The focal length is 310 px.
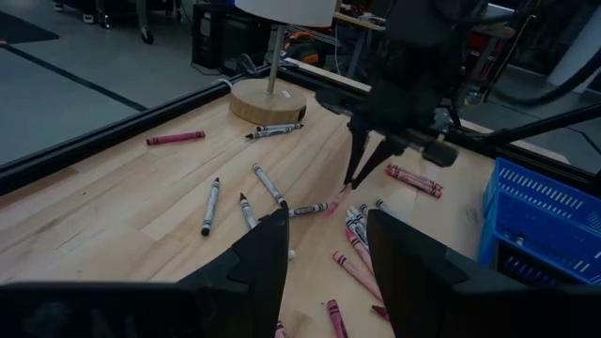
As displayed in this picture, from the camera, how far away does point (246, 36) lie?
8.760 ft

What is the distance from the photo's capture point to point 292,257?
31.0cm

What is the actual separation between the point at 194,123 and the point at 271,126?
0.12m

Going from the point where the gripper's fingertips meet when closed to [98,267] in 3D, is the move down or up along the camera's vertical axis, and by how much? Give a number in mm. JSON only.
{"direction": "down", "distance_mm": 62}

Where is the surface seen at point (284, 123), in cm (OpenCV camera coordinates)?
(-3.2, -8.4, 53.2)

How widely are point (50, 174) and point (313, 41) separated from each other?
89.02 inches

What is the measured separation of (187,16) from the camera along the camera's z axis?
12.036 feet

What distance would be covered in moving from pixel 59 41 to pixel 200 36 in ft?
4.01

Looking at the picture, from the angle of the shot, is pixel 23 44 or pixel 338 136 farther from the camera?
pixel 23 44

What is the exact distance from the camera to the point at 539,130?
0.57 m

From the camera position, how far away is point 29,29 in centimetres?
274.8

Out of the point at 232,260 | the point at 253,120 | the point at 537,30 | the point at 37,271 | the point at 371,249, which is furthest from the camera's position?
the point at 537,30

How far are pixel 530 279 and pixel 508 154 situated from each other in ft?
1.24

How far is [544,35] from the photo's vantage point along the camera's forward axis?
4450mm

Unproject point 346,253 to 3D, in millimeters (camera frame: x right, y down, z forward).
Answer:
(48, 89, 333)

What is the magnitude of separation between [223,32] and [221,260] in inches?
121.85

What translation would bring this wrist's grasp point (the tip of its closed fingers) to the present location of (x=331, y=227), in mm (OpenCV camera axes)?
(25, 47, 250)

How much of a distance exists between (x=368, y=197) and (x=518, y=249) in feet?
0.59

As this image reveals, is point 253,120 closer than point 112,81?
Yes

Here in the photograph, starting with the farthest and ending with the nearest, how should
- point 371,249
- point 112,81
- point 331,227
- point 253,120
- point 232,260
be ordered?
point 112,81
point 253,120
point 331,227
point 371,249
point 232,260

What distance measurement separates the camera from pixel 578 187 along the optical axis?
581mm

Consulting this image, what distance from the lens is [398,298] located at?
0.265ft

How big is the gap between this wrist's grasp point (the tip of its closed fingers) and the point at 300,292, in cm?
19.5

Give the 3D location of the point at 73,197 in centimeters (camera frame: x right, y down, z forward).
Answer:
(-23.3, 2.6, 30.7)

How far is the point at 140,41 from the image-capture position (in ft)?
10.30

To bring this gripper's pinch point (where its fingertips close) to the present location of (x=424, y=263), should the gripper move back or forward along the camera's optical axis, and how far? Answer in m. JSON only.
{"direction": "back", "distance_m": 0.042}

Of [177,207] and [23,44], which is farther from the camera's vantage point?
[23,44]
